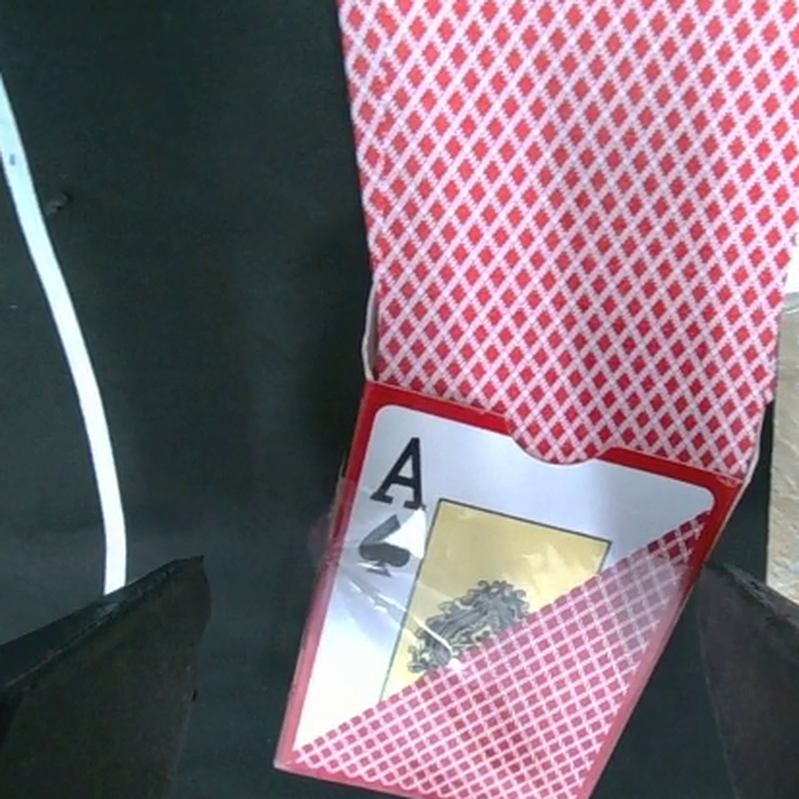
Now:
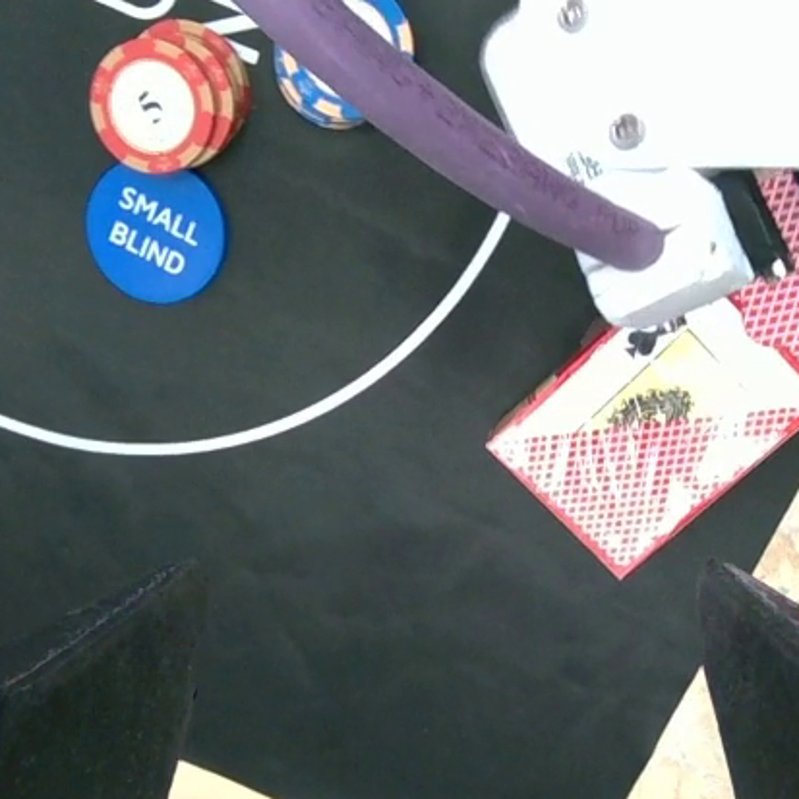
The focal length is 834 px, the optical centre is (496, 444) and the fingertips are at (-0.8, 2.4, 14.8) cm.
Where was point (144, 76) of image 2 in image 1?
out of view
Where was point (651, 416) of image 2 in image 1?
[471, 637]
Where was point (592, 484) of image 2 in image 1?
[449, 752]
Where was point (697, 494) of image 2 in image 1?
[608, 700]
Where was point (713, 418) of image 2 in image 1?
[566, 597]
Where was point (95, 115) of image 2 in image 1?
out of view
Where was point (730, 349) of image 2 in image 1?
[528, 493]
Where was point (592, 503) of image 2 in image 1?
[466, 772]
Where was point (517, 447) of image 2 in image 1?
[315, 752]
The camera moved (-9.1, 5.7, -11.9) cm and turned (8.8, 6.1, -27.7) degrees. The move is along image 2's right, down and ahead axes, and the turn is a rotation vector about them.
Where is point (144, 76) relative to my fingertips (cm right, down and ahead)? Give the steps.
In image 1: out of view, so can't triangulate
Depth by eye ≈ 25.5 cm
Right of the camera ≈ -10.9 cm
Down from the camera ≈ -11.4 cm
Offset = (right, down, depth) - fingertips = (-10.9, -11.4, 25.5) - (-0.8, 2.4, 14.8) = (-10.1, -13.8, 10.7) cm
Between the fingers? no
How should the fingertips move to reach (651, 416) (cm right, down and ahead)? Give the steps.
In image 1: (471, 637)
Lens distortion: small
With the camera's turn undone = (471, 637) rotated by (-8.8, -6.1, 27.7) degrees = (257, 719)
Parallax in x = 257 - 651 = -394 px
Pixels from centre = 257 - 496 = -239 px
Depth = (focal length · move right - pixels from centre · move ahead) / parallax = (834 · (-9.1) - (-239) · (-11.9)) / (-394) = (-7589.4 - 2844.1) / (-394) = -10433.5 / (-394) = 26.5 cm
Right of the camera = (x - centre x) · depth / focal length = (651 - 496) · 26.5 / 834 = 4.9 cm
Down from the camera = (y - centre y) · depth / focal length = (416 - 444) · 26.5 / 834 = -0.9 cm
Offset = (right, down, depth) - fingertips = (4.9, -0.9, 26.5) - (-0.8, 2.4, 14.8) = (5.7, -3.3, 11.7) cm
Between the fingers? no
